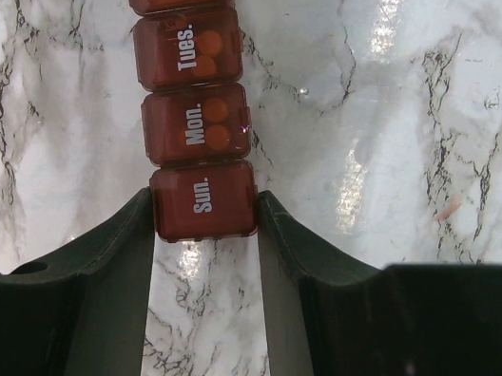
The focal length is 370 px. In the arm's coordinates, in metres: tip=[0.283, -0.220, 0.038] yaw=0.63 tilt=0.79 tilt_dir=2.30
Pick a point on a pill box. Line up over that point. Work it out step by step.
Pill box: pixel (207, 200)
Going straight down, the gripper lands at: (208, 199)
Gap right in the picture ≈ 0.001 m
Gap up in the picture ≈ 0.002 m
Picture right, in the arm's axes = (cos(yaw), sin(yaw)) = (cos(0.63), sin(0.63)) = (0.808, 0.589)
Picture up, in the arm's axes = (-sin(yaw), cos(yaw)) = (-0.589, 0.808)
Move = gap right × picture right + gap up × picture up = 0.001 × (0.808, 0.589) + 0.002 × (-0.589, 0.808) = (0.000, 0.002) m
New position = tip + move = (0.283, -0.220) + (0.000, 0.002) = (0.283, -0.218) m
Length of the move = √(0.000² + 0.002²) = 0.002 m
Lined up to begin with (within 0.02 m)? 0.002 < 0.02, so yes
